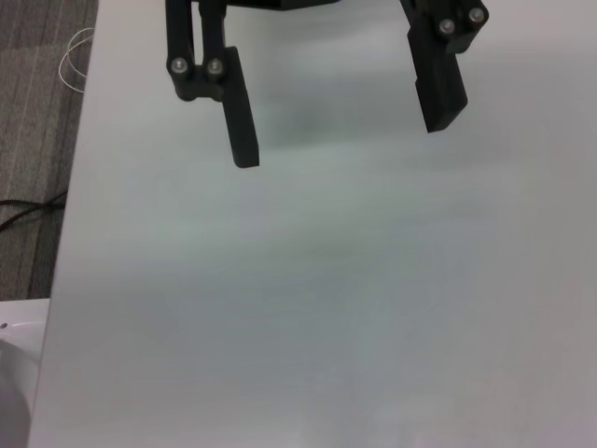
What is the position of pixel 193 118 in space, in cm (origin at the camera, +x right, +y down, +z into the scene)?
(-5.5, -5.3, 27.9)

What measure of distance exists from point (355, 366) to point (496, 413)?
53mm

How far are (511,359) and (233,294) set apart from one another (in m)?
0.112

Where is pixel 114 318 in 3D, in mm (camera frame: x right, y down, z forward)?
(-80, 39, 238)

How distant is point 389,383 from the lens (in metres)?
0.215

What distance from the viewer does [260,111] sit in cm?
27.6

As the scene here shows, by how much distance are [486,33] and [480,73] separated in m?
0.025

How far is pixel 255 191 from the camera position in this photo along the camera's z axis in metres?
0.257

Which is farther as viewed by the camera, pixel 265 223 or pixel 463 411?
pixel 265 223

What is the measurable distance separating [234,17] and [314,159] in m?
0.101

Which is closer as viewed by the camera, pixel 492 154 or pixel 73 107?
pixel 492 154

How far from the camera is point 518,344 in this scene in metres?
0.216

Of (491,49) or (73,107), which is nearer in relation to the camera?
(491,49)

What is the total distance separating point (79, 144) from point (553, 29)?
9.37 inches

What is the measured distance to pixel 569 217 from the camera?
235 mm

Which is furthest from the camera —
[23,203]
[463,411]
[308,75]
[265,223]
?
[23,203]

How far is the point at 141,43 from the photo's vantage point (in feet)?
0.996

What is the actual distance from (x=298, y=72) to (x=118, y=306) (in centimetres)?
14.1

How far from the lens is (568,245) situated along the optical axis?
0.230 m

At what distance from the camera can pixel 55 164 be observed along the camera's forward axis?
46.90 inches

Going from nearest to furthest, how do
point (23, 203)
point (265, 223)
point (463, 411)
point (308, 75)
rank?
1. point (463, 411)
2. point (265, 223)
3. point (308, 75)
4. point (23, 203)

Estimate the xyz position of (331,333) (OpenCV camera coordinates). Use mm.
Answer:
(11, 43, 225)

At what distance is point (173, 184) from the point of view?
0.864 feet
